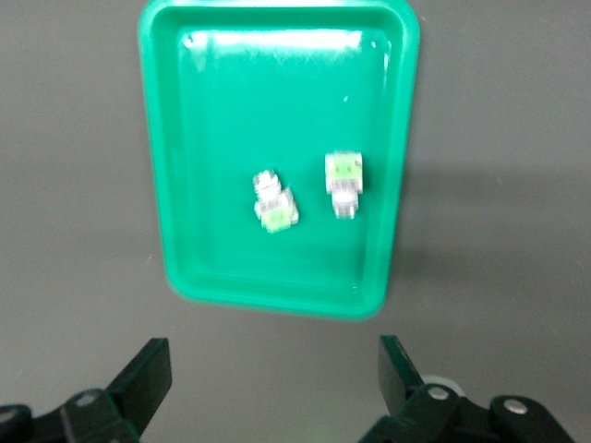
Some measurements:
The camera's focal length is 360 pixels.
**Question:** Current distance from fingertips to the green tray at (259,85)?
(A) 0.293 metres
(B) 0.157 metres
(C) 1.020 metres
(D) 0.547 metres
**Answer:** (A) 0.293 metres

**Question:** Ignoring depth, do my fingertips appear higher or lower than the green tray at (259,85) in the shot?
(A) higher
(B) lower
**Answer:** (B) lower

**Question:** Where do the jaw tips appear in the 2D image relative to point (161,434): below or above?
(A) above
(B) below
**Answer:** (A) above

